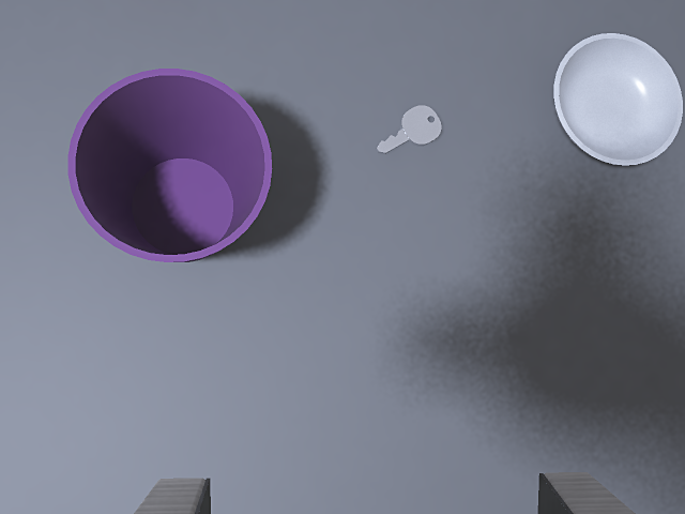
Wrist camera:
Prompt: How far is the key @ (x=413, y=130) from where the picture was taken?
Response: About 40.9 centimetres

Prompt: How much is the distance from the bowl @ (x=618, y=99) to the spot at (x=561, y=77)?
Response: About 4.3 centimetres

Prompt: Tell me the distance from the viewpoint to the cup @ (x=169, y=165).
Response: About 38.5 centimetres

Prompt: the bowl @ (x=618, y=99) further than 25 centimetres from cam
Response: Yes

